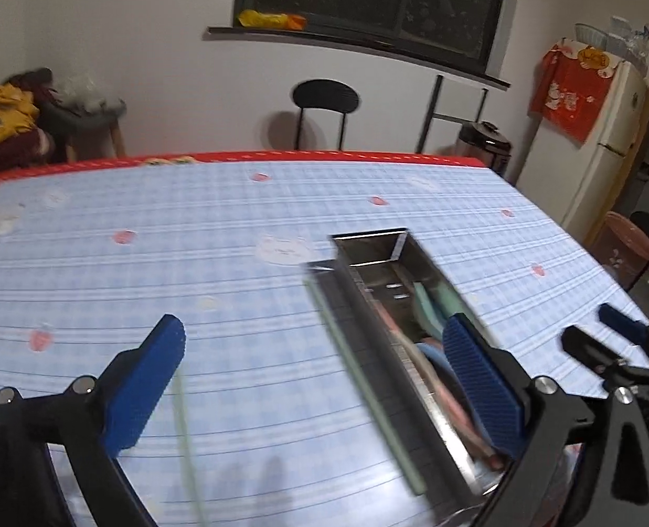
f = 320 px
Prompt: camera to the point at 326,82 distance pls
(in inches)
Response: The point at 326,82 sits about 39.2 in away.

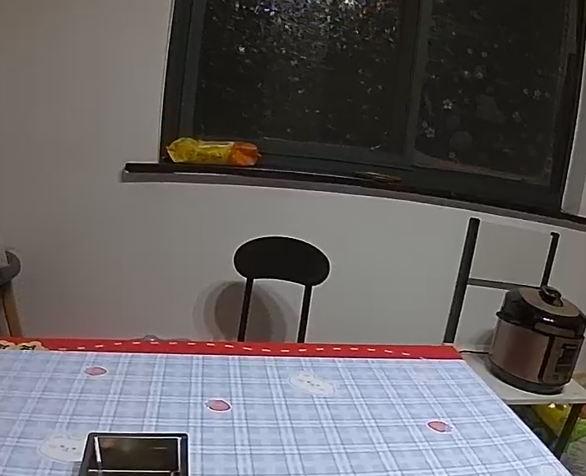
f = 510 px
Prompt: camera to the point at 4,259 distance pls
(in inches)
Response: The point at 4,259 sits about 45.5 in away.

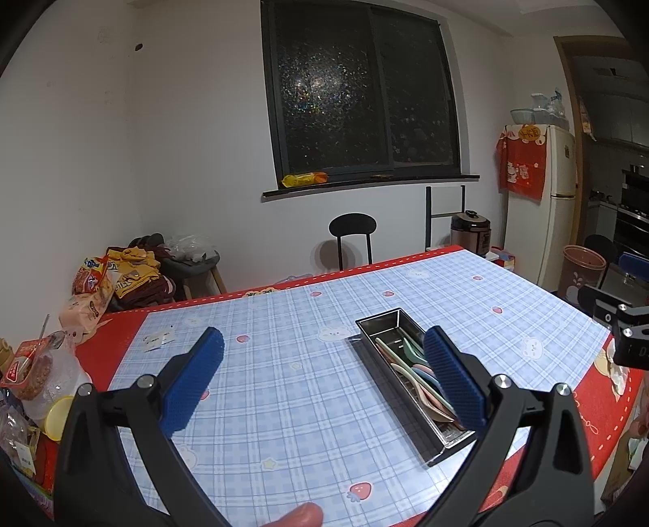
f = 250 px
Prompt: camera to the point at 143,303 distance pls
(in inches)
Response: The point at 143,303 sits about 28.0 in away.

